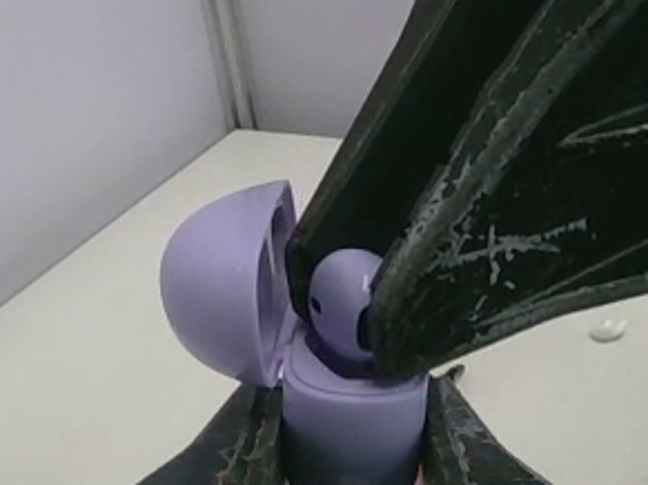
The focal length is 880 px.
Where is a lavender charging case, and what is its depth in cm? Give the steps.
Location: (350, 419)
Edges: (209, 205), (415, 482)
Apparent size = √((415 − 209)² + (482 − 205)²) = 345 px
Real size ≈ 4.9 cm
Distance from the camera = focal length × real size ÷ apparent size = 880 × 4.9 ÷ 345 = 12.5 cm
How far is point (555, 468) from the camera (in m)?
0.508
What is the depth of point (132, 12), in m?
0.846
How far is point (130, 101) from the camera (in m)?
0.862
